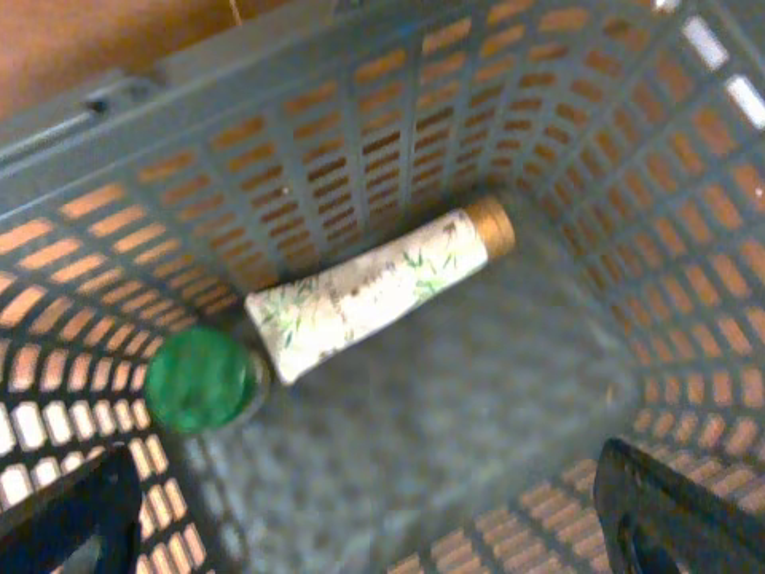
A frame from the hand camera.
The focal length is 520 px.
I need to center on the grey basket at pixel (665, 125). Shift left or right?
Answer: right
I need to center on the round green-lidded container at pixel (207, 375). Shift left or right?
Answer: left
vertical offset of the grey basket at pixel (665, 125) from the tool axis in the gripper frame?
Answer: up by 3.0cm
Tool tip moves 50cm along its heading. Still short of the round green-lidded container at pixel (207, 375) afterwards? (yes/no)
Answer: no
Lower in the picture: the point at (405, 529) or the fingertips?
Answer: the point at (405, 529)
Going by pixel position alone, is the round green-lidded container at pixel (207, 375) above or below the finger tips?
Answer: above
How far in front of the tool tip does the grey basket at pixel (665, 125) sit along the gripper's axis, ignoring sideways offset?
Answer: 21.6cm
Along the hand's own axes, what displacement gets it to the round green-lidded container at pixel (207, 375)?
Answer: left by 10.4cm, down by 12.4cm, forward by 20.2cm
